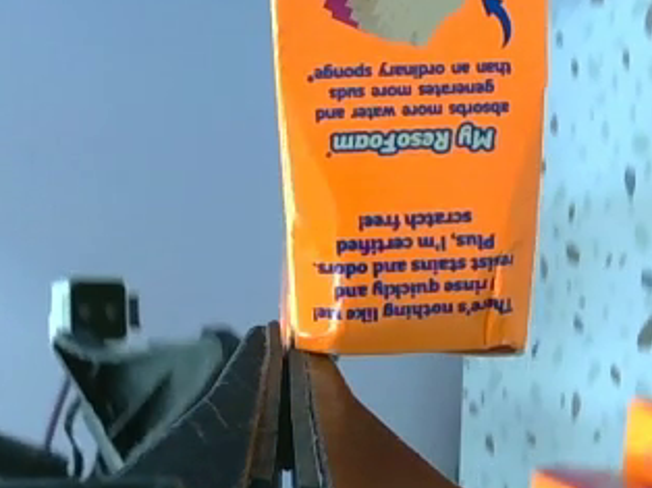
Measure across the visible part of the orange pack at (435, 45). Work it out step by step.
Real size ≈ 3.9 cm
Opposite edges: (275, 45), (545, 45)
Size in pixels = 545 - 275 = 270 px
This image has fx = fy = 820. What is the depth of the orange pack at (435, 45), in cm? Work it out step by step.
Distance = focal length * real size / size in pixels = 820 * 3.9 / 270 = 11.8 cm
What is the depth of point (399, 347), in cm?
12.4
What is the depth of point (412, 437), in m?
0.866
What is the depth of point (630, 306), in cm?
57.6
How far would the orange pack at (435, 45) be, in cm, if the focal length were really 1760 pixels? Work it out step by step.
Distance = focal length * real size / size in pixels = 1760 * 3.9 / 270 = 25.4 cm
